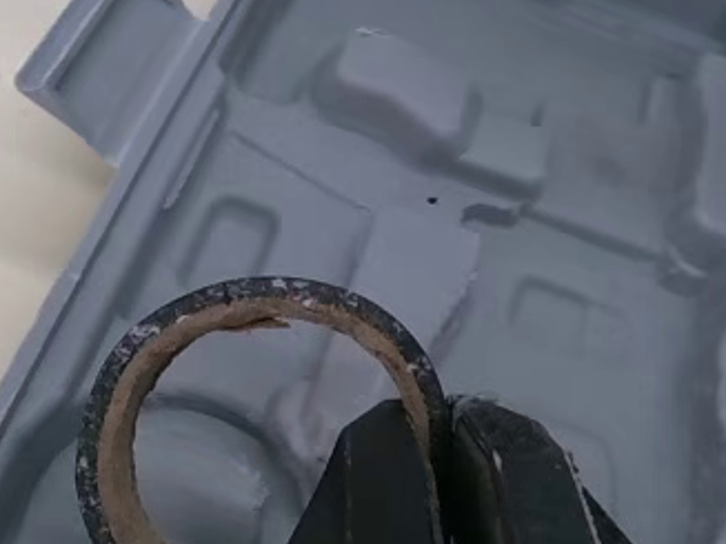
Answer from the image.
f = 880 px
### distance camera the point at (225, 405)
I need it in millimeters. Digits only.
144

### Would you say the point at (644, 458) or the brown cardboard core seen at (114, 487) is farther from the camera?
point at (644, 458)

### How far is the point at (298, 403) from where the picture was taken? I need it in millimeters. Digits only.
144

